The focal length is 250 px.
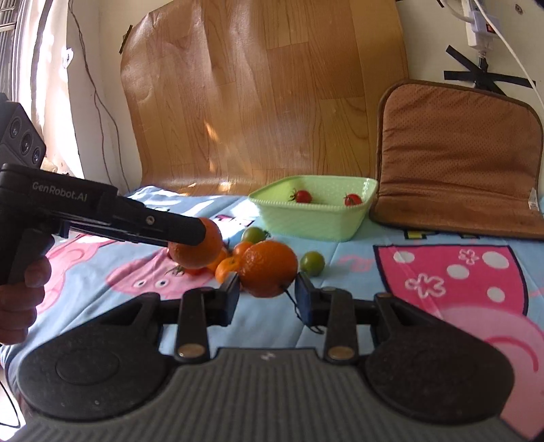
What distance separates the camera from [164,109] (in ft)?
2.02

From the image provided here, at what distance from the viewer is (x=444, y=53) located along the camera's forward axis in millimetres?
305

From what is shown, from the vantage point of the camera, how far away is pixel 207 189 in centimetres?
63.5

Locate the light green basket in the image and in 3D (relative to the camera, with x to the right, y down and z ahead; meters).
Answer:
(306,219), at (0.051, 0.002, 0.321)

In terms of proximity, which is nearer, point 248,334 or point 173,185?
point 248,334

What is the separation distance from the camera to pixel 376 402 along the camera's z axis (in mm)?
36

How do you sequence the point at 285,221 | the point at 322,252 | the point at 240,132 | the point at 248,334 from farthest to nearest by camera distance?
the point at 240,132
the point at 285,221
the point at 322,252
the point at 248,334

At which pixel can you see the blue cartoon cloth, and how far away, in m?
(442, 279), 0.210 m

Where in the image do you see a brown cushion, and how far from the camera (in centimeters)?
(456, 153), 35.7 centimeters

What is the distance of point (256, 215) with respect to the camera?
0.44m

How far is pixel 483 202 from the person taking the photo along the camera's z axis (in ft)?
1.12

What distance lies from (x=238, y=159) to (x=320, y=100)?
243 mm

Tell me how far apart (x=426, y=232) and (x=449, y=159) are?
0.18 m

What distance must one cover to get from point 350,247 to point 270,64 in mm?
384

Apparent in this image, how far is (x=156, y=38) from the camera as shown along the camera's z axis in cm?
51.3

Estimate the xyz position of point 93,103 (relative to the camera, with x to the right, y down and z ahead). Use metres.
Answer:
(-0.599, -0.400, 0.660)

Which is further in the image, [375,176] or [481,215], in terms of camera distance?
[375,176]

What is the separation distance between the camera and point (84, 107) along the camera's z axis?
0.64m

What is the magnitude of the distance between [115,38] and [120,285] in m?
0.83

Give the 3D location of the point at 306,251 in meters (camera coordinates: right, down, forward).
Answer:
(0.049, 0.040, 0.310)

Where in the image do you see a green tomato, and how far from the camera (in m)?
(313, 262), 0.250 m
